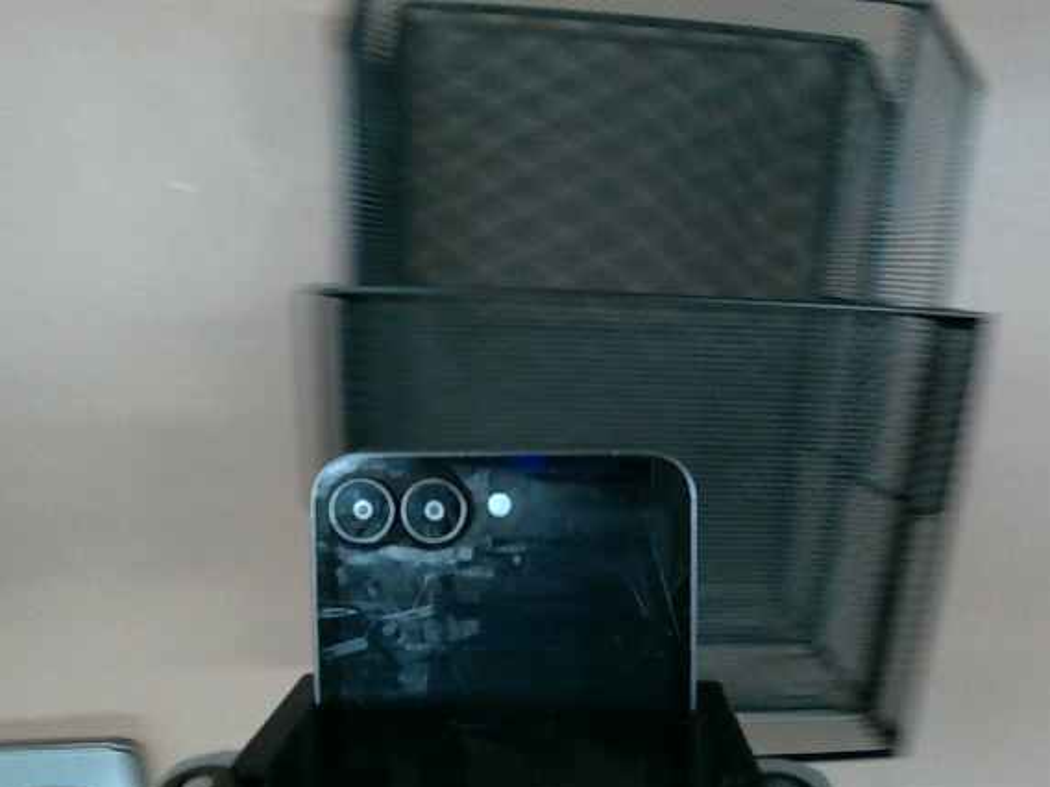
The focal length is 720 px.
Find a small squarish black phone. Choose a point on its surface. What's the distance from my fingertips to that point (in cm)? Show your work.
Where the fingertips would meet: pixel (517, 706), depth ≈ 16.4 cm
Small squarish black phone: pixel (505, 599), depth ≈ 14.7 cm
Forward = object depth − fingertip depth = 14.7 − 16.4 = -1.7 cm
Right of the fingertips ≈ -0.1 cm
Down from the fingertips ≈ -2.8 cm
Total distance = √(forward² + right² + down²) = √((-1.7)² + (-0.1)² + (-2.8)²) = 3.3 cm
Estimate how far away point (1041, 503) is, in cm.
46.7
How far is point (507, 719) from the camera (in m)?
0.148
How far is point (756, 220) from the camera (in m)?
0.401
